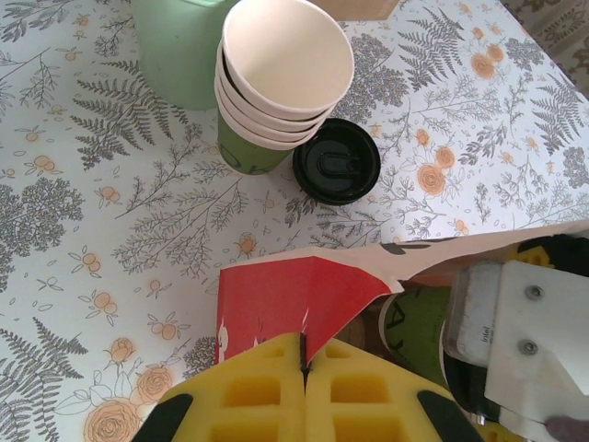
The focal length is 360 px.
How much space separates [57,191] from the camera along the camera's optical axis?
0.310 meters

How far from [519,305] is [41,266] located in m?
0.336

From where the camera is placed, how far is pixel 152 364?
0.301 metres

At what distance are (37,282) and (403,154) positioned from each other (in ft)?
1.289

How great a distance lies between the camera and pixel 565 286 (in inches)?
5.09

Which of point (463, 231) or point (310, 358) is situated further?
point (463, 231)

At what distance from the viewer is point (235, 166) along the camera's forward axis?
34.3 cm

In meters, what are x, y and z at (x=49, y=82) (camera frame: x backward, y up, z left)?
(-0.330, 0.129, 0.231)

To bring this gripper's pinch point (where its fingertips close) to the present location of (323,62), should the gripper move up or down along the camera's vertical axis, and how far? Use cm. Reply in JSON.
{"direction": "up", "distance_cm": 14.2}

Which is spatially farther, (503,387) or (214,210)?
(214,210)

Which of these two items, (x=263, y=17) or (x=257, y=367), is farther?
(x=263, y=17)

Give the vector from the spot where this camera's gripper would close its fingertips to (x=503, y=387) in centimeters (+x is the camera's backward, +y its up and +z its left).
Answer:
(-3.1, -2.4, -7.1)

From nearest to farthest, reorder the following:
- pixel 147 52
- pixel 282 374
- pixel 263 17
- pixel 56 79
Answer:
pixel 282 374
pixel 263 17
pixel 147 52
pixel 56 79

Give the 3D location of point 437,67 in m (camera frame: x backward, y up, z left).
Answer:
(-0.488, 0.211, -0.192)

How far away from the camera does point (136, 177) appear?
1.095ft

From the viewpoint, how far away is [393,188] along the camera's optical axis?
418mm

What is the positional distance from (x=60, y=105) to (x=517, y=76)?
0.599 m

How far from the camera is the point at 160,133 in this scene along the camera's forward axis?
0.350 metres

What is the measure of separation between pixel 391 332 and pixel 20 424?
0.949ft

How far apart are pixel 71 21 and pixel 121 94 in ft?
0.292

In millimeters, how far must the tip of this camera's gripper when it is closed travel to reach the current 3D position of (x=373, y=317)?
236

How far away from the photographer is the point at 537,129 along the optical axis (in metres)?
0.520

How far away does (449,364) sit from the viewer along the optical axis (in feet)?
0.693

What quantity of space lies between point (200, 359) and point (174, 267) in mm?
84

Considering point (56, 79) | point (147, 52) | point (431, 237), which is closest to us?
point (147, 52)

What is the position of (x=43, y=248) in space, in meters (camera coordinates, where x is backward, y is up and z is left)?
(-0.297, -0.022, 0.213)

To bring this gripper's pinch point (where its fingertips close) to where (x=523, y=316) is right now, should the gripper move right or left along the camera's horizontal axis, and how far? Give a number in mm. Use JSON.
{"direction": "right", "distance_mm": 81}
